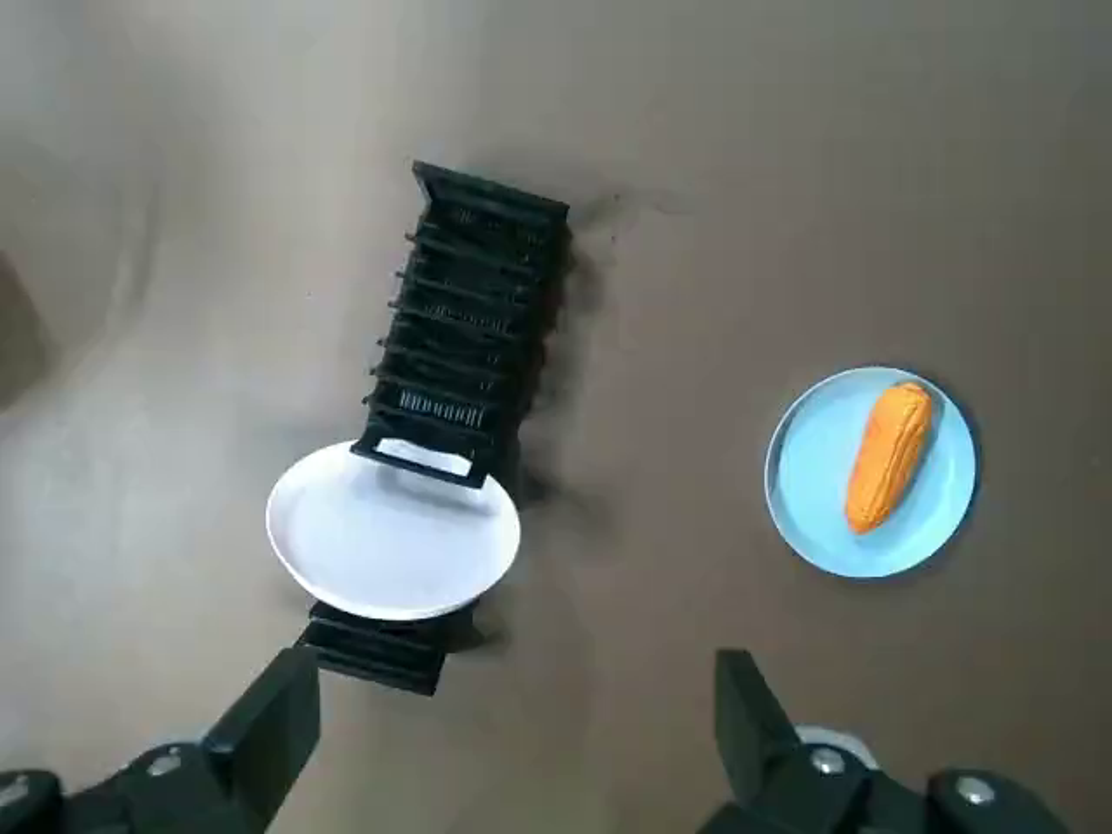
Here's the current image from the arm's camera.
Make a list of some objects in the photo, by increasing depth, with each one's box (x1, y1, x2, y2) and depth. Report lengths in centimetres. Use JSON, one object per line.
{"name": "white plate", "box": [266, 440, 520, 620], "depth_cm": 50.0}
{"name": "black dish rack", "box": [299, 162, 570, 695], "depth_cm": 54.7}
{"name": "orange corn cob", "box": [844, 382, 931, 533], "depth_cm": 54.8}
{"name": "light blue plate", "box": [764, 367, 976, 579], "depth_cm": 58.8}

